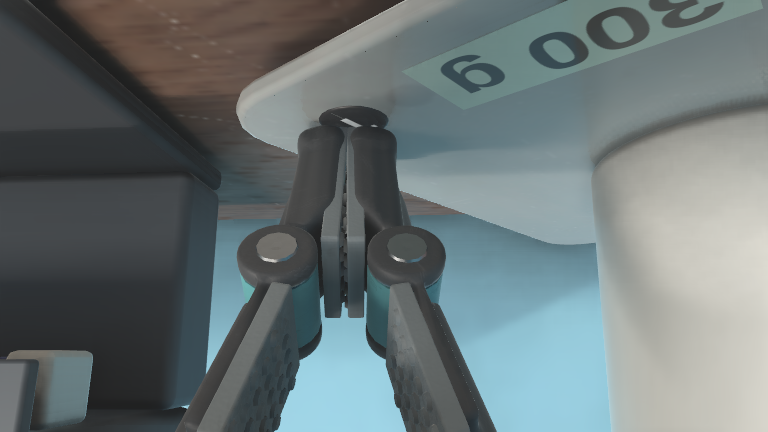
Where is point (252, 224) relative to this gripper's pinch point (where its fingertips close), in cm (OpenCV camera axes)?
(-6.8, 1.0, 18.2)

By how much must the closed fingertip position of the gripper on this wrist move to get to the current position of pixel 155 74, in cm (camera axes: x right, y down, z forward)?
(-5.4, -3.4, 1.4)

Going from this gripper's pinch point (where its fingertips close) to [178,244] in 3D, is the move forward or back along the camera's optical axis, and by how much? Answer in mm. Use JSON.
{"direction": "forward", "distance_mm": 46}

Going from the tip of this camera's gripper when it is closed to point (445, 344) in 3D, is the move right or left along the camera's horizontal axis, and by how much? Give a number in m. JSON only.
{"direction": "right", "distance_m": 0.019}

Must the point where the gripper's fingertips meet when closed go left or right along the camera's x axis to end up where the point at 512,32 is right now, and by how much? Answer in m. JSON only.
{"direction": "right", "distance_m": 0.033}

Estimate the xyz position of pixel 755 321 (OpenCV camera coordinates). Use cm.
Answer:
(7.9, 2.2, 11.4)

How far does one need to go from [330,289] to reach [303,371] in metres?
0.196

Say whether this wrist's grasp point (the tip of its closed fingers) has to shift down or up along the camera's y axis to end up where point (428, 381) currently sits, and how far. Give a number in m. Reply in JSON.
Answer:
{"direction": "down", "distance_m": 0.030}

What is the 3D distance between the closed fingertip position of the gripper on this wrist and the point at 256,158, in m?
0.089

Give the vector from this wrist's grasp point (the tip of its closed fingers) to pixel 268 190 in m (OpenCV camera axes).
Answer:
(-0.045, -0.007, 0.118)

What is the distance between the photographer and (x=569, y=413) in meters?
0.279

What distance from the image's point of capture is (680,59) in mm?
109

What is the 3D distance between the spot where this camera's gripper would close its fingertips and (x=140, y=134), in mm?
70

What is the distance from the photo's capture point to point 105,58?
0.142 m

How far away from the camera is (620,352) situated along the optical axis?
14.1 centimetres

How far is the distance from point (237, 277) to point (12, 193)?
13.6 centimetres

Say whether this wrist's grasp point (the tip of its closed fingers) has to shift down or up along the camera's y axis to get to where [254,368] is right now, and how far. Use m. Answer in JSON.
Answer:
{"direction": "down", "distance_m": 0.028}

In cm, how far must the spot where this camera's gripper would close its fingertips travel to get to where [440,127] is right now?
3.0

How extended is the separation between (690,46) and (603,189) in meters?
0.056

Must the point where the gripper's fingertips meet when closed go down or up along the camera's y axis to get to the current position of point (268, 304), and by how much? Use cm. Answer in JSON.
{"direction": "down", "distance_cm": 2.0}
